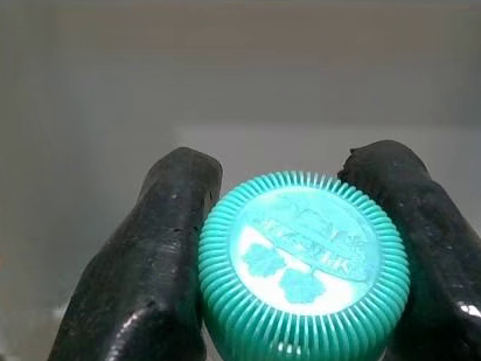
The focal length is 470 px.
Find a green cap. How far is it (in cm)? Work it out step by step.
Location: (304, 265)
Opposite edges: (203, 296), (407, 276)
Size in the image = √((407 − 203)² + (296 − 276)²) = 205 px
Real size ≈ 2.9 cm
Depth = focal length × real size / size in the image = 470 × 2.9 / 205 = 6.6 cm
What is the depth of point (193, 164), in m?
0.09
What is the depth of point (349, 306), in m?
0.06
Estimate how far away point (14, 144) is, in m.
0.26
